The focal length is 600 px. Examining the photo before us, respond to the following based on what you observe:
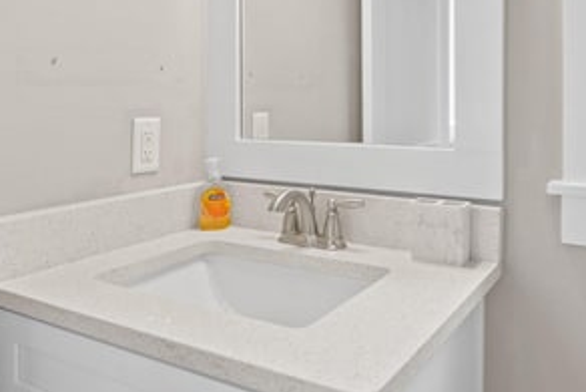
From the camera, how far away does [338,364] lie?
0.77 m

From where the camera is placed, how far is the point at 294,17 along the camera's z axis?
1.36 meters

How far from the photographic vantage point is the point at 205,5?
1442 mm

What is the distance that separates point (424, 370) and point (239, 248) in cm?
51

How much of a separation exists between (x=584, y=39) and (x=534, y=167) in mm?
248

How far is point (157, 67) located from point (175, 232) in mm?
382

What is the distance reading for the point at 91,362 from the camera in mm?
968

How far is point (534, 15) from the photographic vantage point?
1051 millimetres

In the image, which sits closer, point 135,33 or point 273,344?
point 273,344

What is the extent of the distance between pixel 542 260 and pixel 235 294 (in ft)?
2.05

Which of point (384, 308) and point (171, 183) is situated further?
point (171, 183)

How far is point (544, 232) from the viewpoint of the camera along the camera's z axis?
1096 mm

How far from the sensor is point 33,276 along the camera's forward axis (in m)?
1.13

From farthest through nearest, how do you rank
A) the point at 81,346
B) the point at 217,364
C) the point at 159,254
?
the point at 159,254, the point at 81,346, the point at 217,364

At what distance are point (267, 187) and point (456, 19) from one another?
0.58m

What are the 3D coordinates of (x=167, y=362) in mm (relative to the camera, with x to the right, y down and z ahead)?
(-169, 221, 868)

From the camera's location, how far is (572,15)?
3.25 ft

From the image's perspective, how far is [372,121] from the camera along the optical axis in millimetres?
1281

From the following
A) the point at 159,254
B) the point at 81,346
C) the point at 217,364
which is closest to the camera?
the point at 217,364

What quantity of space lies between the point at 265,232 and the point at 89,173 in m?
0.42

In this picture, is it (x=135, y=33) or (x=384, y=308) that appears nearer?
(x=384, y=308)

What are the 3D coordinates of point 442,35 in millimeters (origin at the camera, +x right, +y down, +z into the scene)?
(302, -325, 1154)

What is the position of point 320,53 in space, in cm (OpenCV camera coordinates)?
(6, -33, 134)
